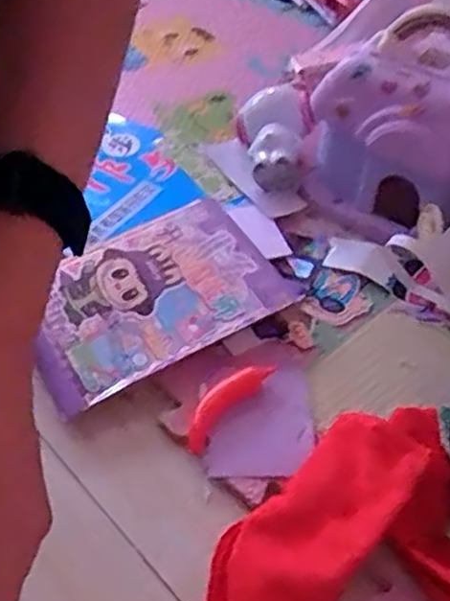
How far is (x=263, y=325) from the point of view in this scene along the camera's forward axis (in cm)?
62.5

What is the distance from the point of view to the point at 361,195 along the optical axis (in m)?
0.696

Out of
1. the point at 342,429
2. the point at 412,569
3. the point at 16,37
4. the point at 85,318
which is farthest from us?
the point at 85,318

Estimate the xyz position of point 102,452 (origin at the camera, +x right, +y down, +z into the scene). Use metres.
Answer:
(-0.092, 0.115, 0.541)

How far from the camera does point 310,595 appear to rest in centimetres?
44.8

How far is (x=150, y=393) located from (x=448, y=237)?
0.282 m

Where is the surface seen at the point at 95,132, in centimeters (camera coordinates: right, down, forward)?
(-6.5, -8.4, 35.9)

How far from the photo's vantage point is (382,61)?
2.134 feet

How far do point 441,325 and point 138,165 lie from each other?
33.9 centimetres

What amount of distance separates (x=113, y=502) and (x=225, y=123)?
0.484 meters

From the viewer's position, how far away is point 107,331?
59.0 cm

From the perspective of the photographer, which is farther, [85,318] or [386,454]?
[85,318]

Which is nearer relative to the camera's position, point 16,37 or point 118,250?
point 16,37

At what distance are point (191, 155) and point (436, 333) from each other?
31.5cm

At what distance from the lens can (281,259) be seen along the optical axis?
0.675 m

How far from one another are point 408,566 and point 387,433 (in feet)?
0.283

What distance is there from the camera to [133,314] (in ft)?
1.973

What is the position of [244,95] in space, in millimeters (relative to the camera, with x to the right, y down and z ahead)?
(23, -261, 937)

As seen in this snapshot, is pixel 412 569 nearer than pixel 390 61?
Yes

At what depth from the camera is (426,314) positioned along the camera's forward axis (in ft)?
2.116

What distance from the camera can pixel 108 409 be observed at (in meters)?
0.564

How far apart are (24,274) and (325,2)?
0.885m

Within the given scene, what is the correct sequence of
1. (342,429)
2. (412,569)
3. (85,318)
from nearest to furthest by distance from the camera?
(412,569)
(342,429)
(85,318)
